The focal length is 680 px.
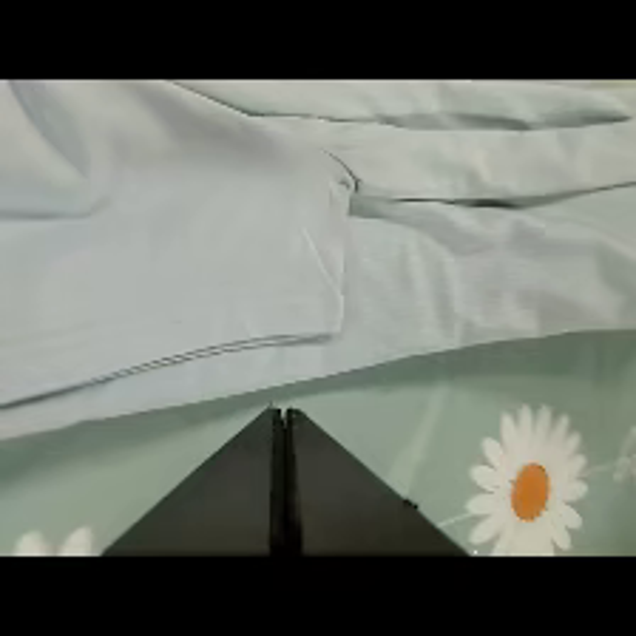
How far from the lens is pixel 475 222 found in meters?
0.419

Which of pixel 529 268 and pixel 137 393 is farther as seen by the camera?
pixel 529 268

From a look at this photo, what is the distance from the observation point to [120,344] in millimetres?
307

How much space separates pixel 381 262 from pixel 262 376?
0.098 meters

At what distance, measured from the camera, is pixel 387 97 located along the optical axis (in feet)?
1.263

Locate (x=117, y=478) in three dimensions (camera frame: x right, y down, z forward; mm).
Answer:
(-80, 67, 306)

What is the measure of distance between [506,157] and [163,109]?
9.10 inches

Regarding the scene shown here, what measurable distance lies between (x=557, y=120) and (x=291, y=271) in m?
0.238

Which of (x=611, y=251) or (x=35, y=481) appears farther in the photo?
(x=611, y=251)

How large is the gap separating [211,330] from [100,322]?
0.176 ft

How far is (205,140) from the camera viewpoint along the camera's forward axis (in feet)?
1.073

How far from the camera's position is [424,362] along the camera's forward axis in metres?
0.404

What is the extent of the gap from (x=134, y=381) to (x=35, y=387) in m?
0.043

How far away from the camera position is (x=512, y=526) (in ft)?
1.465

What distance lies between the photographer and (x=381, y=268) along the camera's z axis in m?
0.386

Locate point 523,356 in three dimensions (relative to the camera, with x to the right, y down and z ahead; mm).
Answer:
(150, 18, 451)

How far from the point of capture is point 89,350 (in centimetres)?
29.9

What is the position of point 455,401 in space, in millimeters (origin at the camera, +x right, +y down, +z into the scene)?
(98, 45, 418)

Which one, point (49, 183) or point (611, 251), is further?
point (611, 251)

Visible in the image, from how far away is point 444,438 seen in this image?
414 mm
